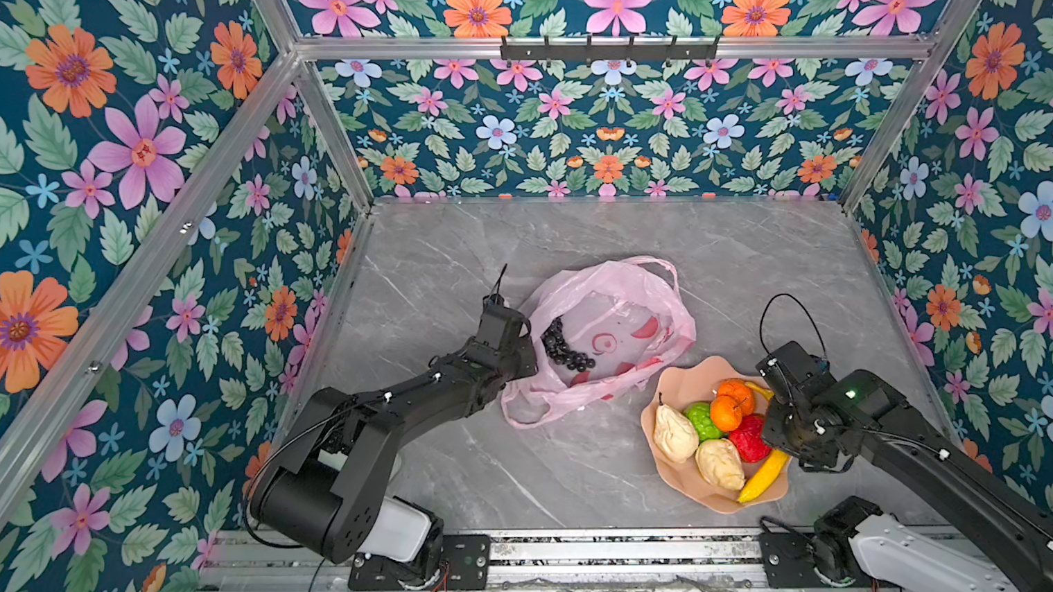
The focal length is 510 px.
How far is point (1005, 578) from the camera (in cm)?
49.7
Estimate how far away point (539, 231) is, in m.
1.18
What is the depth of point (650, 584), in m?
0.74
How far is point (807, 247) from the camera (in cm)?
114.5
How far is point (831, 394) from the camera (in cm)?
56.8
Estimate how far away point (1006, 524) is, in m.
0.44
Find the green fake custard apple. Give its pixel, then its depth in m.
(699, 412), 0.838 m
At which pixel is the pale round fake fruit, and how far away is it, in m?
(676, 433), 0.796 m
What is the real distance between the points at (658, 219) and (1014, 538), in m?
0.85
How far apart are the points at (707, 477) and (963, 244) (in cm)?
62.2
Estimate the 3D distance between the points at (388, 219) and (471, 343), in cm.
59.9
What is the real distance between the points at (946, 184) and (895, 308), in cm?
29.2
